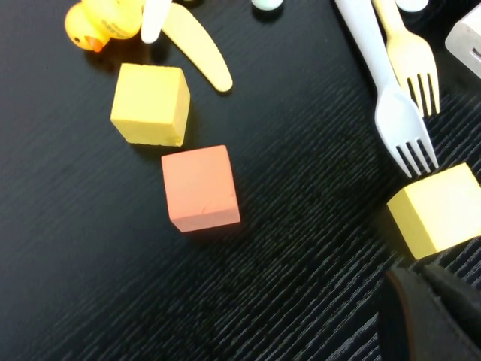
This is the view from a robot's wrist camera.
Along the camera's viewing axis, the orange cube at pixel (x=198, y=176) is 0.235 metres out.
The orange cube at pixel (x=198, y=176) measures 0.035 metres across.
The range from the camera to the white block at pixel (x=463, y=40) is 0.272 metres.
